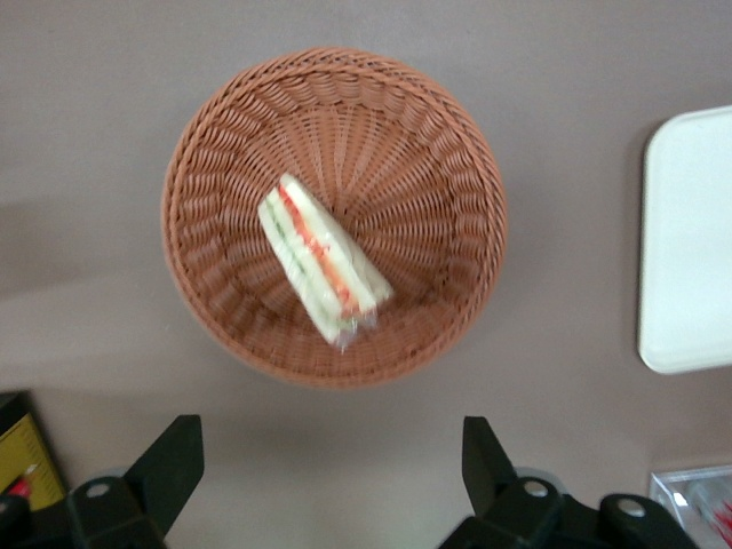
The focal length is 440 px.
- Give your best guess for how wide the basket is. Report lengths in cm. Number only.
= 28.6
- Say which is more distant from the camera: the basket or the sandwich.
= basket
